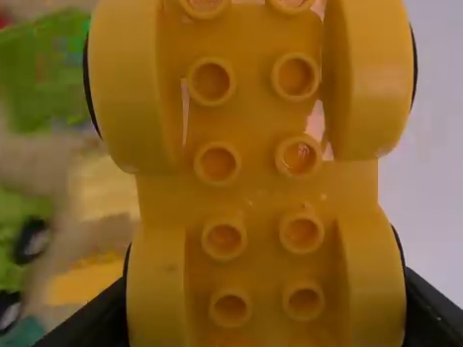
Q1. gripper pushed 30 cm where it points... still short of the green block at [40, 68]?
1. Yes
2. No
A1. 2

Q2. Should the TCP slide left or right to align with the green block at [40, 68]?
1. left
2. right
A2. 1

